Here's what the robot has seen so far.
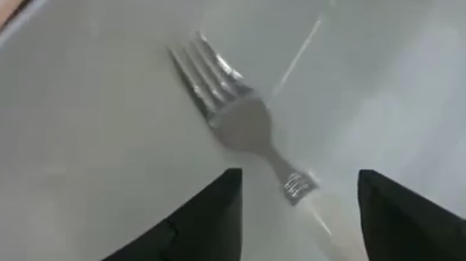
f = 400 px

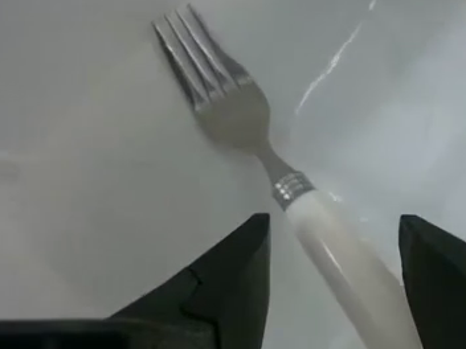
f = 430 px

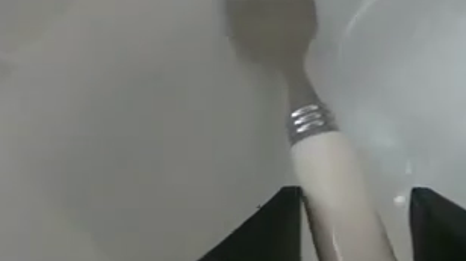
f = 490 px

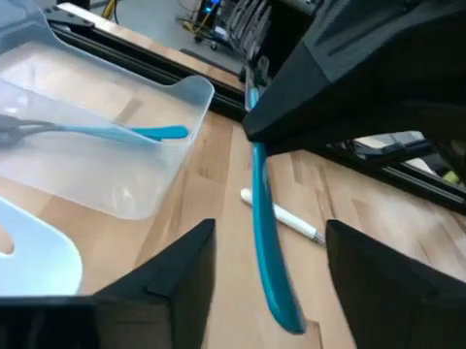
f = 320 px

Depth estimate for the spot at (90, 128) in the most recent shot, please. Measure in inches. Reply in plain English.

Somewhere near 11.1 inches.

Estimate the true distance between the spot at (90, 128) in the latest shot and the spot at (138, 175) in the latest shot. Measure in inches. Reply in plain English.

About 2.3 inches.

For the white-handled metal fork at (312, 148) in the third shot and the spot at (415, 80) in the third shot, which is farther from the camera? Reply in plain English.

The spot at (415, 80) in the third shot is further.

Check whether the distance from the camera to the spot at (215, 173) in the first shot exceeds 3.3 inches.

Yes

